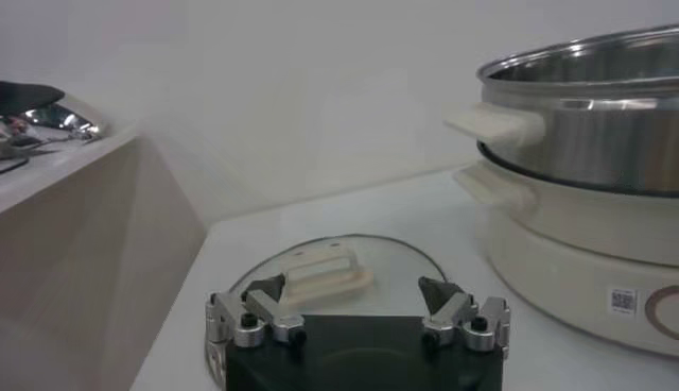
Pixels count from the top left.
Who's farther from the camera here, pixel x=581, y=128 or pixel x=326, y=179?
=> Comparing pixel x=581, y=128 with pixel x=326, y=179, the object at greater depth is pixel x=326, y=179.
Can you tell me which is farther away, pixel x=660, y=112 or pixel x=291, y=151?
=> Looking at pixel x=660, y=112 and pixel x=291, y=151, the one further back is pixel x=291, y=151.
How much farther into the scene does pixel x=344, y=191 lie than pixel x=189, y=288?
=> Along the viewing axis, pixel x=344, y=191 lies beyond pixel x=189, y=288 by 19.7 centimetres.
